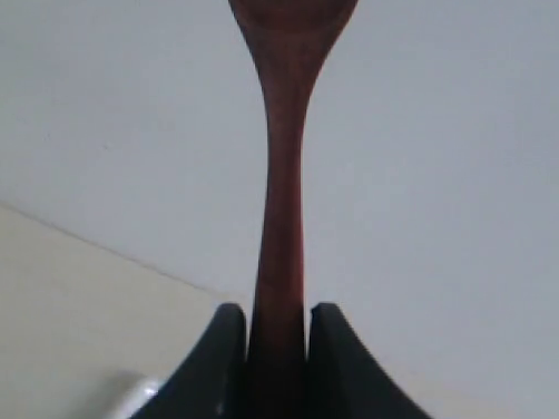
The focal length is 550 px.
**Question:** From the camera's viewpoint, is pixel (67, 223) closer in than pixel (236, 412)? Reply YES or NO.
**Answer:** NO

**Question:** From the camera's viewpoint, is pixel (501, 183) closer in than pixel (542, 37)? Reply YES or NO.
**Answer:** NO

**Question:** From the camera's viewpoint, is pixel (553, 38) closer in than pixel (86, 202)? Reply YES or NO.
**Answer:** YES

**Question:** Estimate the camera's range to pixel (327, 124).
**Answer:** 50.9 cm

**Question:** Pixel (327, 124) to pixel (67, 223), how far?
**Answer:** 28.2 cm

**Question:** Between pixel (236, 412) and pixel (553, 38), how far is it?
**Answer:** 47.2 cm

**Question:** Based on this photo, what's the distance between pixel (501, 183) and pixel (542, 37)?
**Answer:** 14.2 cm

